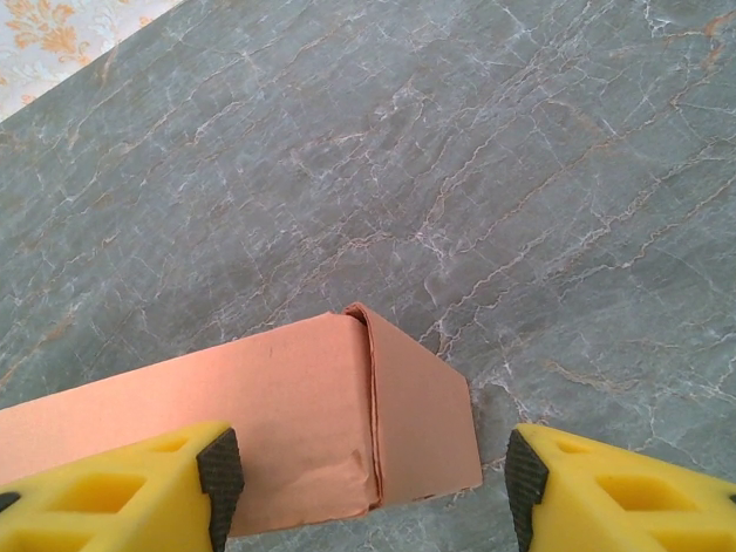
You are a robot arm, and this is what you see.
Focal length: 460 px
(1) What's farther from the viewpoint: point (640, 324) or point (369, 449)?
Solution: Point (640, 324)
(2) Is it point (552, 481) or point (150, 314) that's farther from the camera?
Solution: Point (150, 314)
(3) Guess how far point (183, 339) is from the lens.
Solution: 0.250 metres
(4) Length of the straight line joining point (640, 324) and point (183, 339)?
Solution: 0.218 metres
(5) From this vantage point, how far off is point (287, 190)?
Solution: 0.257 metres
(6) From where this photo was taken, how far away is point (669, 400)?
Solution: 0.155 metres
